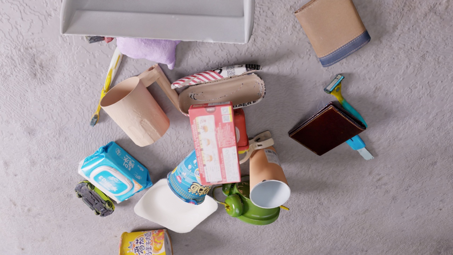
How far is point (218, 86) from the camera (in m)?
0.54
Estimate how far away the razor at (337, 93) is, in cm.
63.0
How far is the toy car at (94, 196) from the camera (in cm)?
76.3
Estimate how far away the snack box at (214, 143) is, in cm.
58.3
